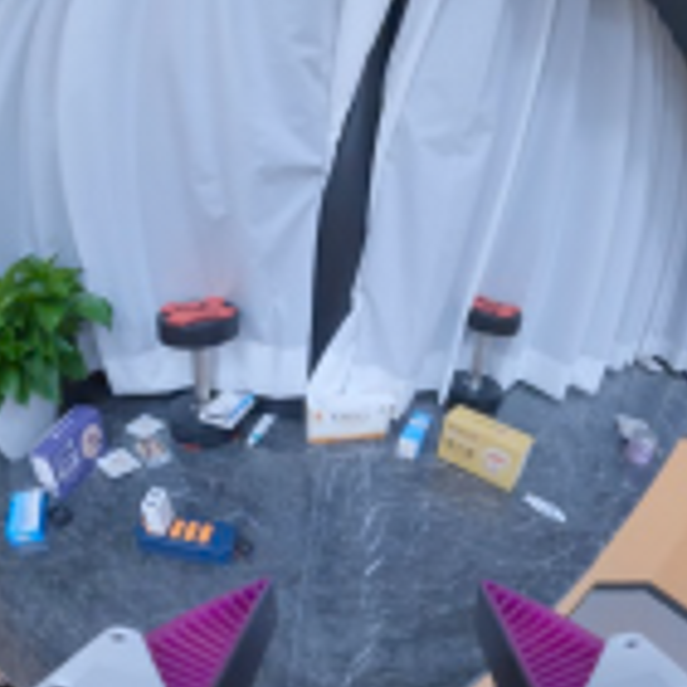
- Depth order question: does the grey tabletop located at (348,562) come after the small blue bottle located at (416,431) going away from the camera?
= No.
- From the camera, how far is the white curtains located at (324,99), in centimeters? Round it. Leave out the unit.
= 64
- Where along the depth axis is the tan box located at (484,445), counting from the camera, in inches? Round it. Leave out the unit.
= 30
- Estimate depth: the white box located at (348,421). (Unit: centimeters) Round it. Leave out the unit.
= 87
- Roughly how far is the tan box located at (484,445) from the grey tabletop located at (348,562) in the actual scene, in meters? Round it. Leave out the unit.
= 0.36
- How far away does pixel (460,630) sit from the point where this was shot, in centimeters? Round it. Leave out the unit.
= 47
